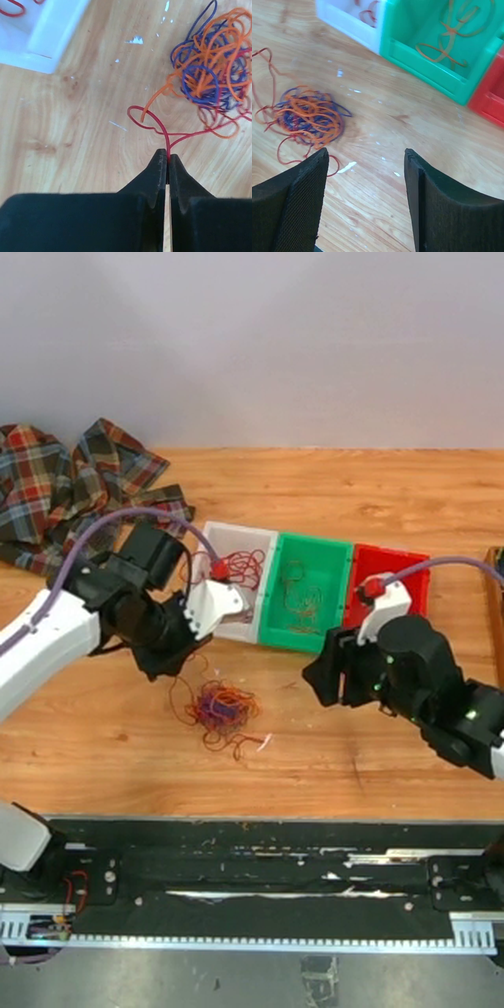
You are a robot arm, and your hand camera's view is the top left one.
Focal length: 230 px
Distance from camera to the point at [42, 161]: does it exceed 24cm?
Yes
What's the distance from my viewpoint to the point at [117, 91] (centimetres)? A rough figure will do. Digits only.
25
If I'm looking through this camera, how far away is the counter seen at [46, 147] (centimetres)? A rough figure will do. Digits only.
29
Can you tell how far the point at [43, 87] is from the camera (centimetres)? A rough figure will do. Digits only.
26
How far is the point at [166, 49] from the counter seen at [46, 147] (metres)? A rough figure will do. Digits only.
0.18
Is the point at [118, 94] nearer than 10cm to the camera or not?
No
